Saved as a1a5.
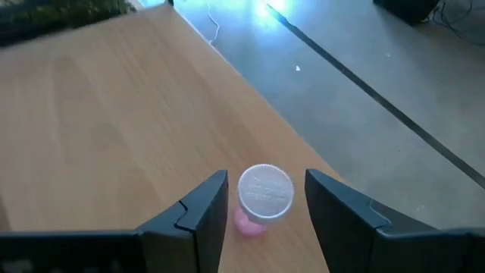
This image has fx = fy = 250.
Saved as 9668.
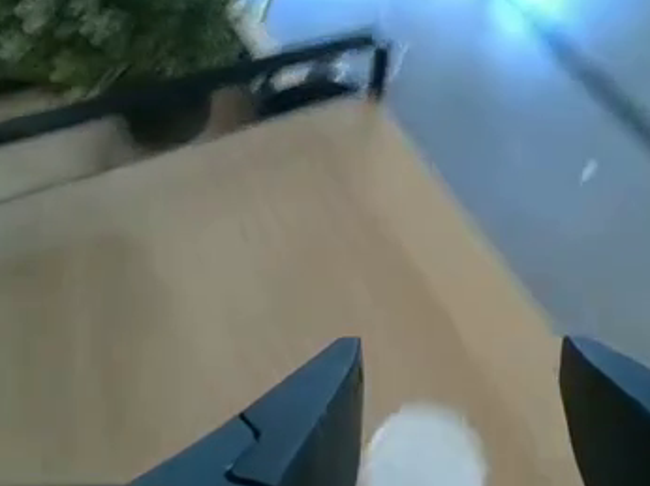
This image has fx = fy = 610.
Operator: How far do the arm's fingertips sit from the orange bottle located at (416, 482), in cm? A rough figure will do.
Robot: It's 4 cm.
